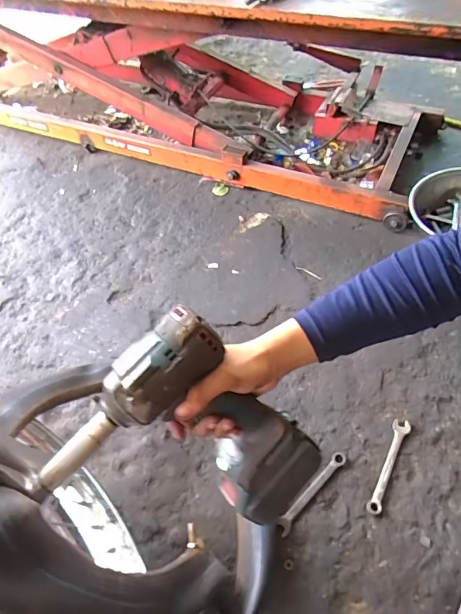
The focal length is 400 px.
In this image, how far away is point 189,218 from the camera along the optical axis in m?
1.02

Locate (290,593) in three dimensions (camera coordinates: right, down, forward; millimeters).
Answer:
(81, 394, 554)

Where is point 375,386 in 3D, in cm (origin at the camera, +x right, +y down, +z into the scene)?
(25.5, 14.1, 72.3)

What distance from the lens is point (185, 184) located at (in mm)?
1111

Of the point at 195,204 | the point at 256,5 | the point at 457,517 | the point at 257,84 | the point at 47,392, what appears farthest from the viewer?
the point at 257,84

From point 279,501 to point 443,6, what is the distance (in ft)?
2.47

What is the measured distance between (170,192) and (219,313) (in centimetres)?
44.5

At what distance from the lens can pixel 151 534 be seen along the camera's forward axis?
603mm

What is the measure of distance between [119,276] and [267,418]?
1.973ft

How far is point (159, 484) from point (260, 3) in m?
0.83

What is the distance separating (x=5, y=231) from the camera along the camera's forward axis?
1.04 metres

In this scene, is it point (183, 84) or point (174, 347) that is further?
point (183, 84)

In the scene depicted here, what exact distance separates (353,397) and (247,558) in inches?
12.33

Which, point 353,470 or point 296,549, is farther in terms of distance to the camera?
point 353,470

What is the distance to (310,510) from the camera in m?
0.61

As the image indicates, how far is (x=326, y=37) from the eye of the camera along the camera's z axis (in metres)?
0.69

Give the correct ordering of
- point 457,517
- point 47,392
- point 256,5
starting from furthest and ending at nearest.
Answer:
point 256,5, point 457,517, point 47,392

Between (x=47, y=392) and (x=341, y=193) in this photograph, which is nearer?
(x=47, y=392)

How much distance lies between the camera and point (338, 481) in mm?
638

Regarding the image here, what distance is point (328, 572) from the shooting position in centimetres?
56.8

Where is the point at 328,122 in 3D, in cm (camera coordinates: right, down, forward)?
(26.4, -50.1, 109.9)

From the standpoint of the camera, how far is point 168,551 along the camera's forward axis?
1.931 feet

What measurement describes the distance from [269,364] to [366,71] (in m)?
1.20
